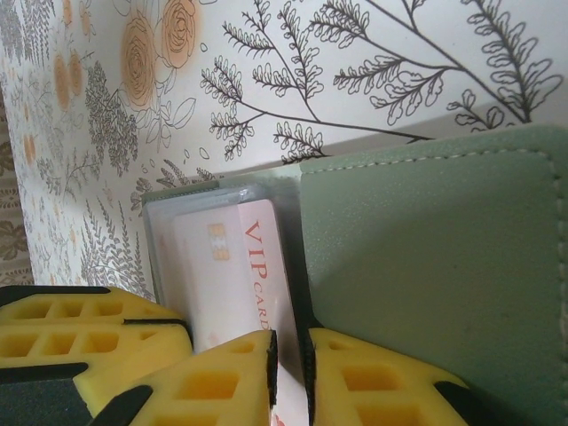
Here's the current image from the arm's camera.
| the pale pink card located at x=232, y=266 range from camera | 10.8 cm |
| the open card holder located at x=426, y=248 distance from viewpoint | 6.8 cm |
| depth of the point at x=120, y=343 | 11.6 cm |
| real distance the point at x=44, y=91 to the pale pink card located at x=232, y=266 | 30.9 cm |
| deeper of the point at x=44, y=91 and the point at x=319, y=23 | The point at x=44, y=91 |
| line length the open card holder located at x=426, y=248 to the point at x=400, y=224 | 0.7 cm |
